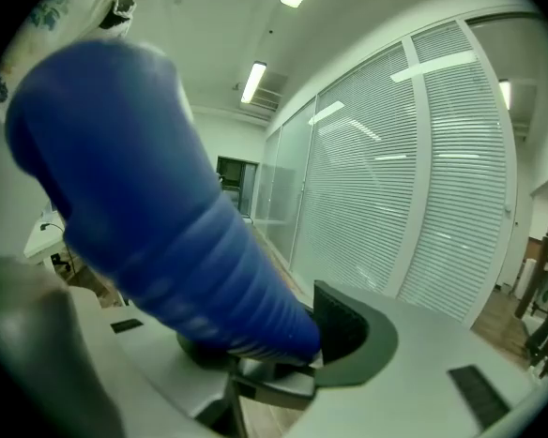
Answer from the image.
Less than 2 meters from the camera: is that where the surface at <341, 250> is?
yes
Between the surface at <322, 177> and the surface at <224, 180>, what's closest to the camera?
the surface at <322, 177>
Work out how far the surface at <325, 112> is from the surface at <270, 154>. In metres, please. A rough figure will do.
2.2 meters
